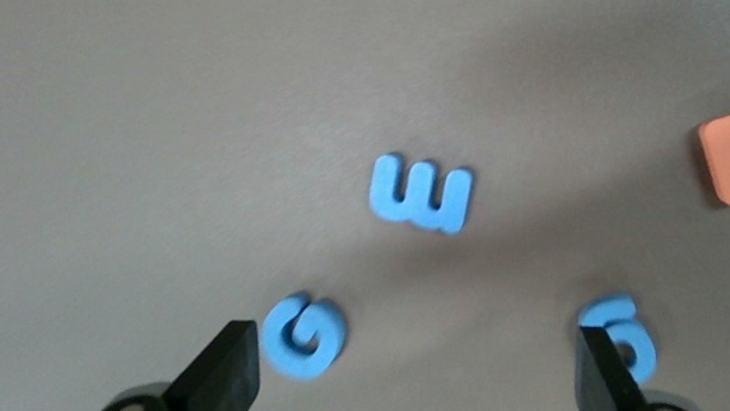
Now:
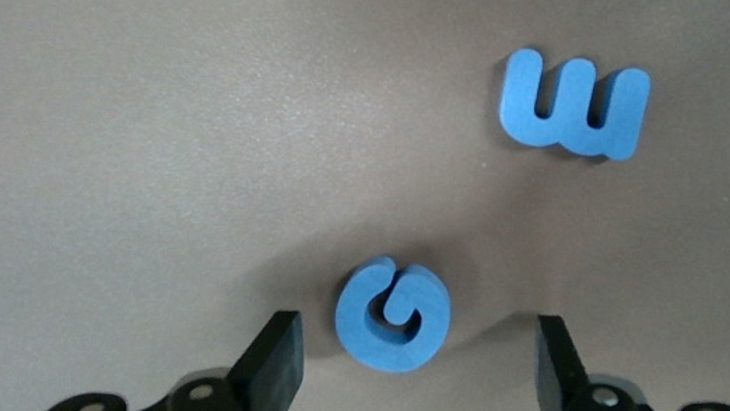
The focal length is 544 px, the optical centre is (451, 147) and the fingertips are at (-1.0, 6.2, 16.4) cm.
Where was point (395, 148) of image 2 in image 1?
[306, 218]
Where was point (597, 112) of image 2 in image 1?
[436, 198]
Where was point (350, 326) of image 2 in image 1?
[270, 342]
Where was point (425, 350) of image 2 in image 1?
[323, 361]
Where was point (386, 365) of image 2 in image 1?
[294, 372]
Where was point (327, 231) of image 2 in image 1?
[263, 273]
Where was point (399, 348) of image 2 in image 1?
[303, 360]
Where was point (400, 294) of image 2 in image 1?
[304, 321]
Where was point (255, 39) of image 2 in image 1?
[218, 143]
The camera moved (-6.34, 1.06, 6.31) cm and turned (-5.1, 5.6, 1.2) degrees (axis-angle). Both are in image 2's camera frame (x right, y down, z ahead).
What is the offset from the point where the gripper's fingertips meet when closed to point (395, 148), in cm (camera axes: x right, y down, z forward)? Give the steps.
Same point in image 1: (306, 218)
Lens distortion: small
Corrected for the turn = (306, 218) rotated by (5.1, -5.6, -1.2) degrees = (250, 174)
Disparity in x = 250 − 395 = -145 px
Pixels from centre = 250 − 451 = -201 px
Depth = (focal length × move right − pixels from centre × move ahead) ÷ disparity = (544 × (-6.34) − (-201) × 6.31) ÷ (-145) = (-3448.96 − (-1268.31)) ÷ (-145) = -2180.65 ÷ (-145) = 15.0 cm
Right of the camera = (x − centre x) × depth ÷ focal length = (395 − 451) × 15.0 ÷ 544 = -1.5 cm
Down from the camera = (y − centre y) × depth ÷ focal length = (148 − 147) × 15.0 ÷ 544 = 0.0 cm
From the fingertips = (right, down, depth) − fingertips = (-1.5, 0.0, 15.0) − (-1.0, 6.2, 16.4) = (-0.5, -6.2, -1.4) cm
Would the fingertips close on that exact spot? no
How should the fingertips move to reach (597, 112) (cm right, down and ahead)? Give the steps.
Same point in image 1: (436, 198)
Lens distortion: small
Corrected for the turn = (436, 198) rotated by (5.1, -5.6, -1.2) degrees = (383, 150)
Disparity in x = 383 − 597 = -214 px
Pixels from centre = 383 − 451 = -68 px
Depth = (focal length × move right − pixels from centre × move ahead) ÷ disparity = (544 × (-6.34) − (-68) × 6.31) ÷ (-214) = (-3448.96 − (-429.08)) ÷ (-214) = -3019.88 ÷ (-214) = 14.1 cm
Right of the camera = (x − centre x) × depth ÷ focal length = (597 − 451) × 14.1 ÷ 544 = 3.8 cm
Down from the camera = (y − centre y) × depth ÷ focal length = (112 − 147) × 14.1 ÷ 544 = -0.9 cm
From the fingertips = (right, down, depth) − fingertips = (3.8, -0.9, 14.1) − (-1.0, 6.2, 16.4) = (4.8, -7.1, -2.3) cm
Would the fingertips close on that exact spot? no
